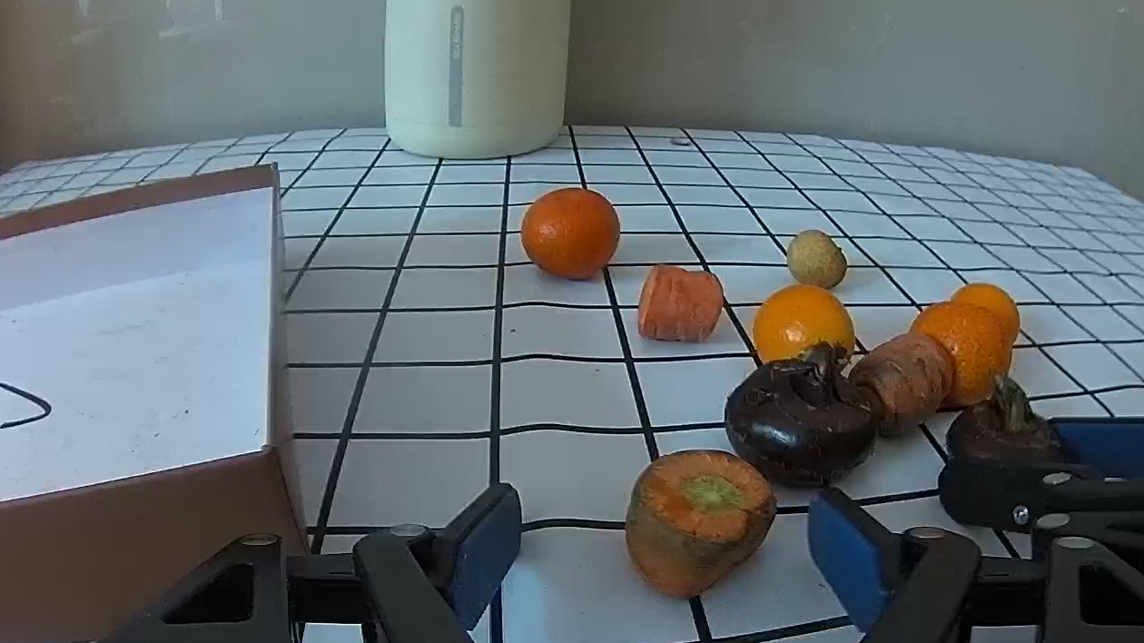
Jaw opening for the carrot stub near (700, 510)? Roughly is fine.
37 mm
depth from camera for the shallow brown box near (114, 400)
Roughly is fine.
181 mm
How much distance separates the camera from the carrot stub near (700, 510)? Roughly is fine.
151 mm
